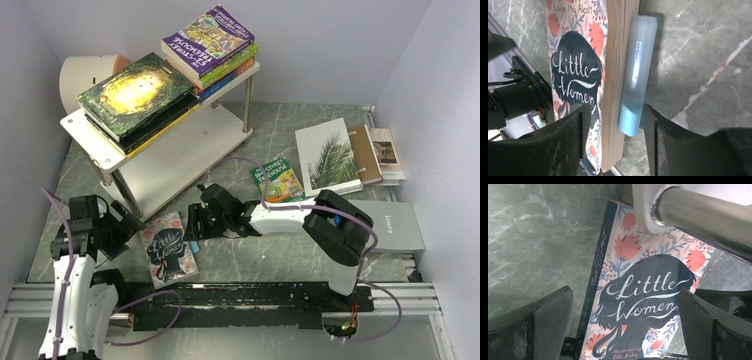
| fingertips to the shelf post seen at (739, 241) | 3.3 inches |
